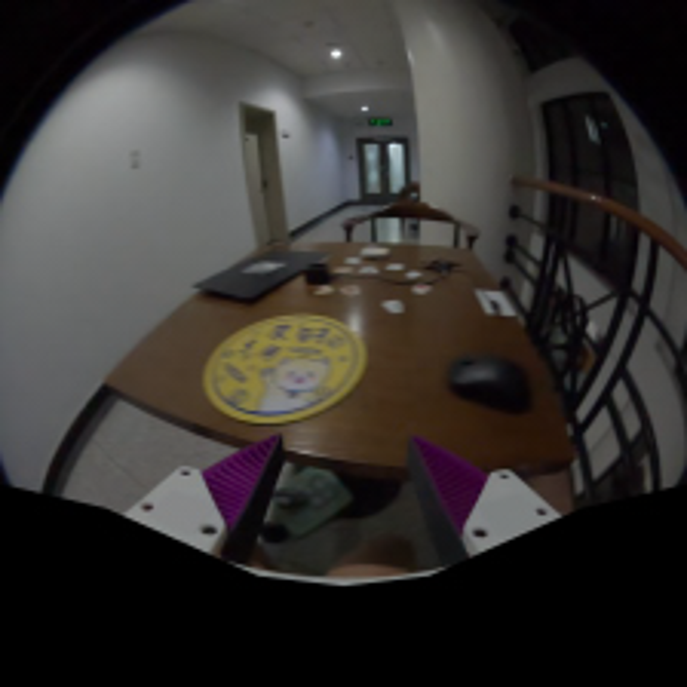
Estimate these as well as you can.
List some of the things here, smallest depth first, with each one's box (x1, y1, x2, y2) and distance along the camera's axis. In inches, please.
1. small white object: [126, 466, 227, 555]; 2.7 in
2. small white object: [463, 469, 561, 555]; 2.7 in
3. black computer mouse: [448, 356, 531, 414]; 10.1 in
4. round yellow mat: [202, 316, 365, 423]; 13.5 in
5. small white object: [475, 288, 518, 316]; 19.0 in
6. small black box: [304, 261, 331, 285]; 21.9 in
7. black cable: [337, 261, 469, 285]; 23.4 in
8. black laptop: [193, 251, 328, 304]; 23.5 in
9. small white object: [242, 261, 285, 276]; 25.4 in
10. wooden chair: [344, 199, 478, 248]; 52.3 in

